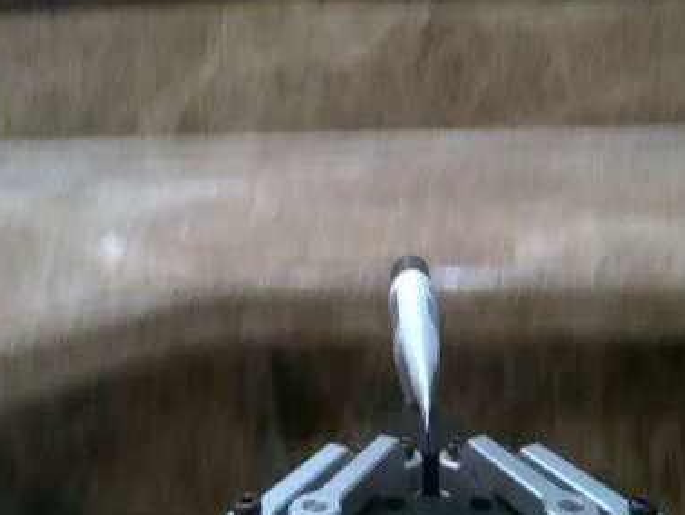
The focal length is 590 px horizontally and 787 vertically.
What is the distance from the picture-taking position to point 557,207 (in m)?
0.50

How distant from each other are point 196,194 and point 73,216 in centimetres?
10.4

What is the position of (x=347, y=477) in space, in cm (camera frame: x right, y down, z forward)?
(0.1, 4.2, 15.1)

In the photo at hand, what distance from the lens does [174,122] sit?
79.3 cm

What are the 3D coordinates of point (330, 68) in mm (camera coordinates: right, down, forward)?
(-14, -181, 748)

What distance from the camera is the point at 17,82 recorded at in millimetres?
809

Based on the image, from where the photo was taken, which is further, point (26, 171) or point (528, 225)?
point (26, 171)

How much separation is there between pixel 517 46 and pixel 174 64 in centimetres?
43.7

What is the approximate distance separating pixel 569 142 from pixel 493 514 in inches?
23.27

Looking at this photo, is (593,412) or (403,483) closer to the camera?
(403,483)

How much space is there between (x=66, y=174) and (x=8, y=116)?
23.5 cm

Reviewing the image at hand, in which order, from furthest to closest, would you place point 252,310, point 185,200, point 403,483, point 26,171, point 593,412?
point 26,171 → point 185,200 → point 593,412 → point 252,310 → point 403,483

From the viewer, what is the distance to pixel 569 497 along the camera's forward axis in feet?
0.44

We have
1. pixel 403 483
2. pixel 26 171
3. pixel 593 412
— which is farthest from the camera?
pixel 26 171

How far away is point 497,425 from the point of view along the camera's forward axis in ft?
1.48

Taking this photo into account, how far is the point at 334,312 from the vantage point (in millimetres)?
310

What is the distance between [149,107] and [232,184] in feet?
0.87

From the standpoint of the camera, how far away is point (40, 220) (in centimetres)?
53.3

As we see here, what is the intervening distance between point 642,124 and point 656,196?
0.24 meters

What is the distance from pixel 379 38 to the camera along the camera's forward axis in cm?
73.2

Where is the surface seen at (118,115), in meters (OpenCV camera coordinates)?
(-0.294, -0.142, 0.801)

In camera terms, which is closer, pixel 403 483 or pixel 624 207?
pixel 403 483

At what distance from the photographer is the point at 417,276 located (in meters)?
0.25
